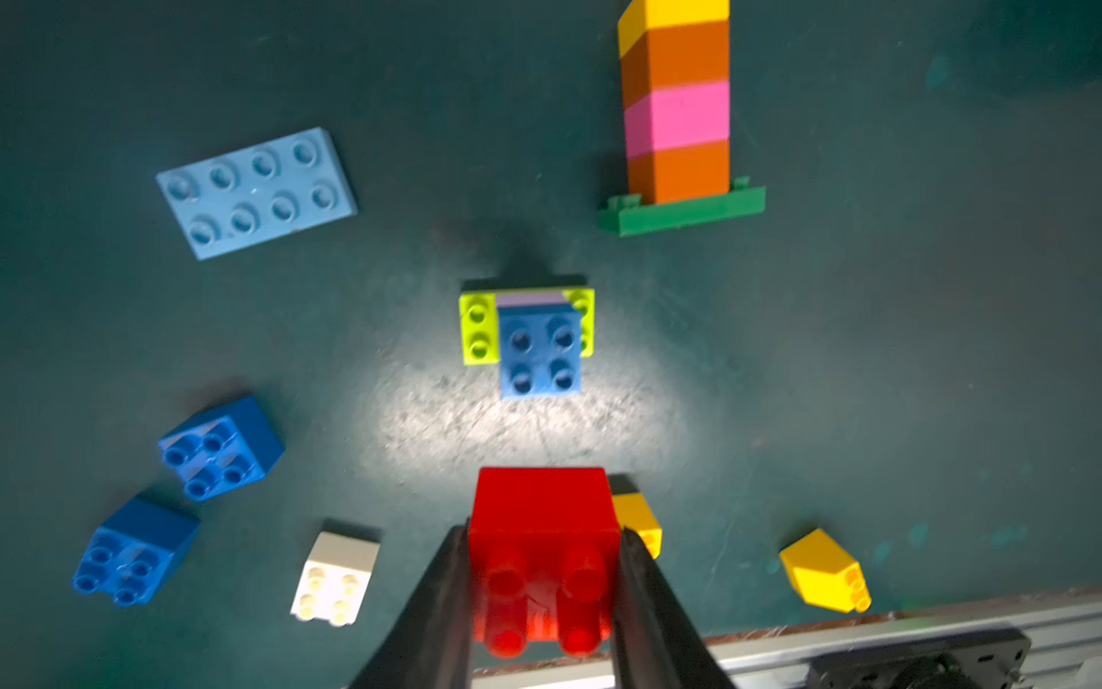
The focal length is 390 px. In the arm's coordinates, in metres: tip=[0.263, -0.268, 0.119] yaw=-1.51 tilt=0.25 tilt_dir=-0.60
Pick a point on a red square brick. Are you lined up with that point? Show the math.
Red square brick: at (539, 507)
Going straight down, the gripper lands at: (545, 553)
Error right in the image ~ -0.003 m
Error up in the image ~ 0.021 m
Image right, in the arm's axes = (cos(yaw), sin(yaw)) = (cos(-1.51), sin(-1.51)) = (0.061, -0.998)
Image up, in the arm's axes = (-sin(yaw), cos(yaw)) = (0.998, 0.061)
Move = error right * image right + error up * image up = -0.003 * (0.061, -0.998) + 0.021 * (0.998, 0.061) = (0.021, 0.004) m
Goal = tip + move = (0.263, -0.268) + (0.021, 0.004) = (0.284, -0.264) m
Distance to move = sqrt(0.021**2 + 0.004**2) = 0.021 m
Lined up (within 0.02 m)? 0.021 >= 0.02, so no
